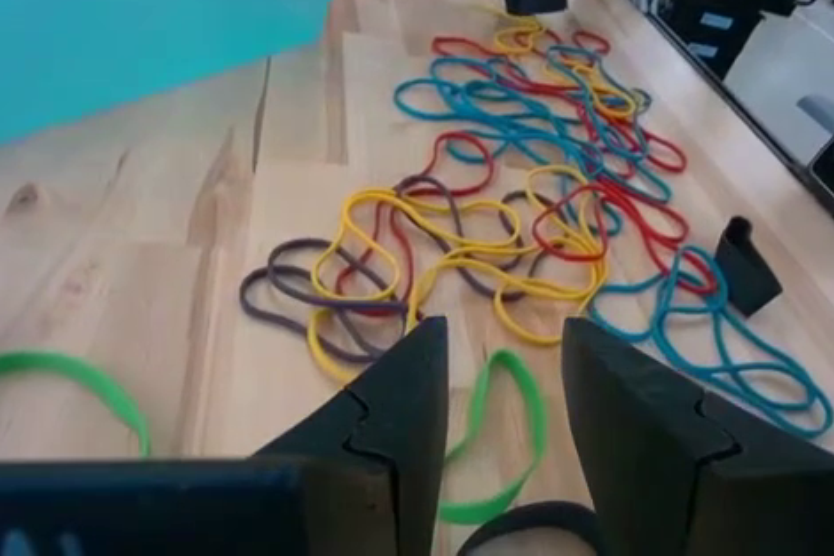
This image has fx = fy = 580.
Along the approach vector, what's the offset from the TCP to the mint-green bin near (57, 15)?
15.0 centimeters along the approach axis.
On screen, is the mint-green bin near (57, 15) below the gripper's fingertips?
No.
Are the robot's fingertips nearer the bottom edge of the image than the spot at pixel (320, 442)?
No.
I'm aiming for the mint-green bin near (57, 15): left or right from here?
It's left for the mint-green bin near (57, 15).
